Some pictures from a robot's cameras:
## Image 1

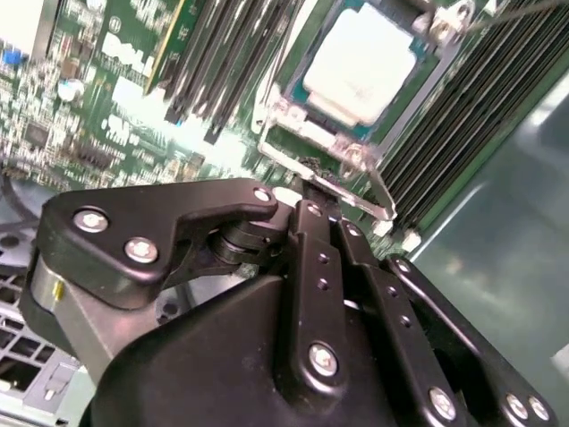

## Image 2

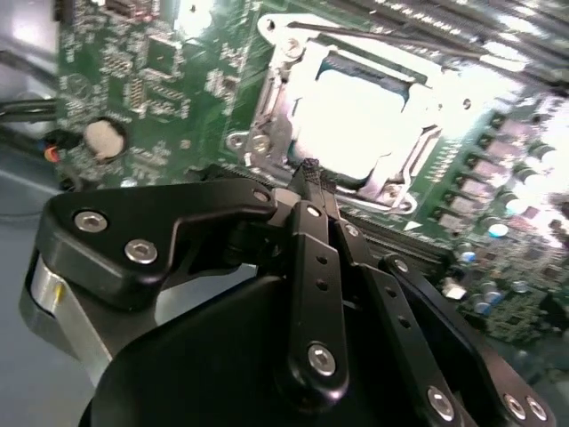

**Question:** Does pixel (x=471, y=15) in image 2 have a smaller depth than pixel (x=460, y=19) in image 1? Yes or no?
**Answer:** Yes.

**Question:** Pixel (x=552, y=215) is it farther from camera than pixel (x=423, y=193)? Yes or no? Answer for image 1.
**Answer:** No.

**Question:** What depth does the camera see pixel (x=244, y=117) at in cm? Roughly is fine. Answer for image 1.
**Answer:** 19

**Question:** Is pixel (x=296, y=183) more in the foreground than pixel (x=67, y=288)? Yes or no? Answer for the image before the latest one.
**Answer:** No.

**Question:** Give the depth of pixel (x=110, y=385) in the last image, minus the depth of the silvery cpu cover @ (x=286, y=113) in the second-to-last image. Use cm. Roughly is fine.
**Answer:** -13

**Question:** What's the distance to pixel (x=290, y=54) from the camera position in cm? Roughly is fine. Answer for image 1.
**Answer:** 17

